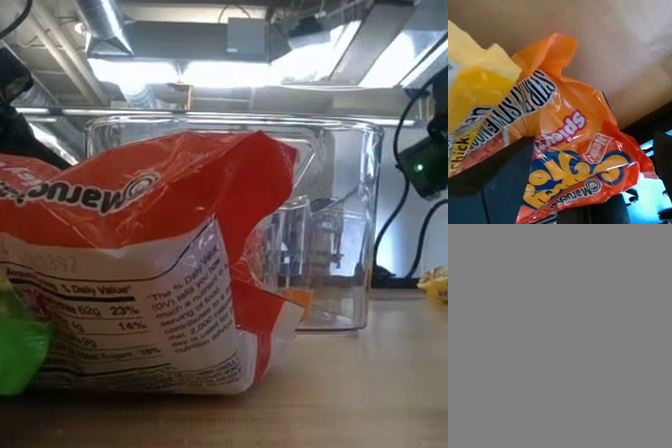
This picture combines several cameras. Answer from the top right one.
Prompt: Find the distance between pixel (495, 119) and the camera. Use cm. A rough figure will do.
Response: 10 centimeters

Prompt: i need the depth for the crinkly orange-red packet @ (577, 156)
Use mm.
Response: 100 millimeters

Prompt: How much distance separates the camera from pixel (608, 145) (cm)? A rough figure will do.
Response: 10 centimeters

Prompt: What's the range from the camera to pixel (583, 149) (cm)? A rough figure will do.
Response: 10 centimeters

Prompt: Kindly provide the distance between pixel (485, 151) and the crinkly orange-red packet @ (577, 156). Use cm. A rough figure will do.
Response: 5 centimeters

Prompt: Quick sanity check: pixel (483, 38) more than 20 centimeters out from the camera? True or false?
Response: False

